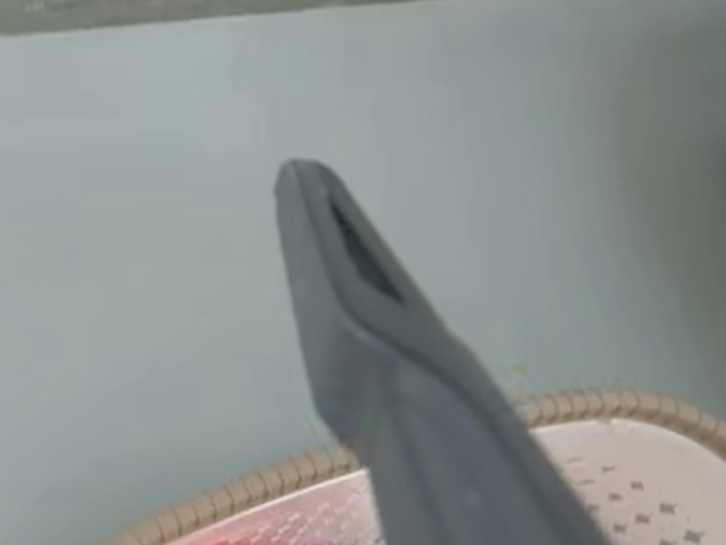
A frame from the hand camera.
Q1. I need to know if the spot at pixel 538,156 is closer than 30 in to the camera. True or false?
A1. True

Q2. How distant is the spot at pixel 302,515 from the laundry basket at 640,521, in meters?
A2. Around 0.15 m

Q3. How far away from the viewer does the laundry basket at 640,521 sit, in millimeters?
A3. Around 416 mm

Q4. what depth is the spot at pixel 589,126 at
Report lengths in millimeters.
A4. Around 623 mm

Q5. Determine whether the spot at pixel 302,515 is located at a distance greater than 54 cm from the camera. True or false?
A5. False

